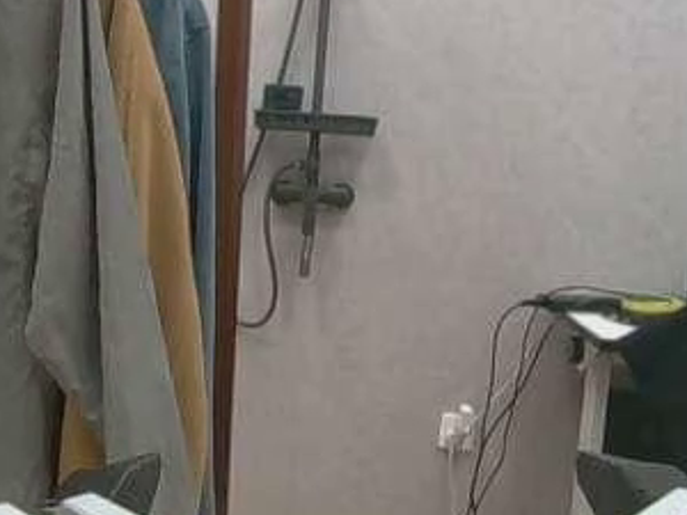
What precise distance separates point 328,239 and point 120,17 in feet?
4.711

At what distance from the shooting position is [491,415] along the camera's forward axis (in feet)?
7.214

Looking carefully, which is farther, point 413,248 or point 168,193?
point 413,248

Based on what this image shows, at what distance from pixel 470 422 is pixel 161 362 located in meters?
1.590

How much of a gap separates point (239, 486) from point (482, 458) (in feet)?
1.978

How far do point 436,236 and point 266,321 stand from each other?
457 mm

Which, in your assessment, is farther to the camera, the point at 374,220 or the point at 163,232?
the point at 374,220

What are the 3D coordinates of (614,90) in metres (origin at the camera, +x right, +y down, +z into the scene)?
(0.636, -0.391, 2.135)

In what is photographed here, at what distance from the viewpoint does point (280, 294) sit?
2.190 metres

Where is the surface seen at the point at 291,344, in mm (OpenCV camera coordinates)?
(-125, 214, 2203)

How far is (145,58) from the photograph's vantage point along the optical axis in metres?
0.768

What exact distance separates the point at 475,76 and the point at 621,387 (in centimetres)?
78.3

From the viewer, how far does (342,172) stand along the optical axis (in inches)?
84.92

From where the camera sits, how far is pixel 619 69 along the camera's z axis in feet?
6.987

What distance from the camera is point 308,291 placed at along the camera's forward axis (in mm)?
2189

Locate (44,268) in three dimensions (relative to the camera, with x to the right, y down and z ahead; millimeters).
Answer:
(-229, 9, 688)

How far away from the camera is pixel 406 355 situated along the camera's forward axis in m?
2.206

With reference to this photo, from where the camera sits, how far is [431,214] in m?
2.168

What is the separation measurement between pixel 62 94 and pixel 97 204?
3.49 inches

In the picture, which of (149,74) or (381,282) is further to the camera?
(381,282)

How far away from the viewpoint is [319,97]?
2.088 meters
